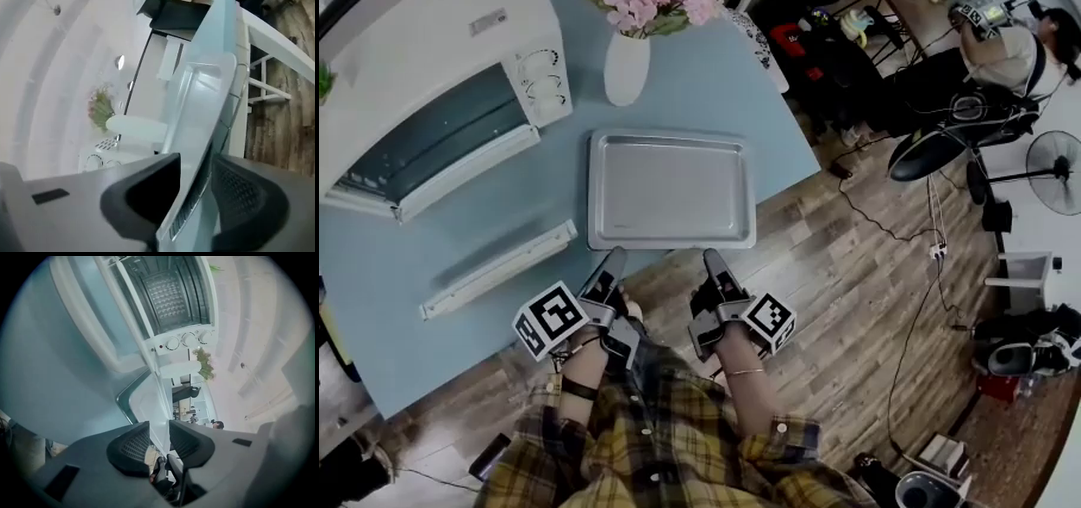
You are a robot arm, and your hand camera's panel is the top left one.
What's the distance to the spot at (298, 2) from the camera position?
Roughly 287 millimeters from the viewpoint.

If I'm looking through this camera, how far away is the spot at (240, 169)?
It's about 69 millimeters away.

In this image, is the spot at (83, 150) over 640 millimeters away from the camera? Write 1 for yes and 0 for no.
0

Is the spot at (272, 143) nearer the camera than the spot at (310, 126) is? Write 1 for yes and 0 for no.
0

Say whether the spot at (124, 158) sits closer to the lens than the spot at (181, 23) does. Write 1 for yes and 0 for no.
1

